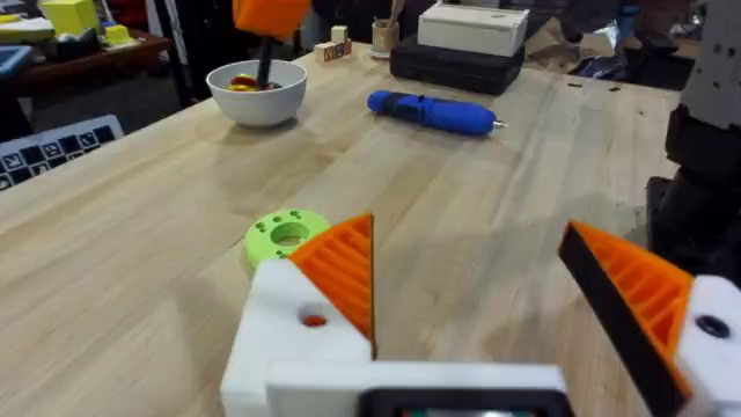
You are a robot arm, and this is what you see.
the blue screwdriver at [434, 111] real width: 1.8 inches
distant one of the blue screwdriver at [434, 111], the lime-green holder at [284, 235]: The blue screwdriver
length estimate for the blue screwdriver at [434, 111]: 8.2 inches
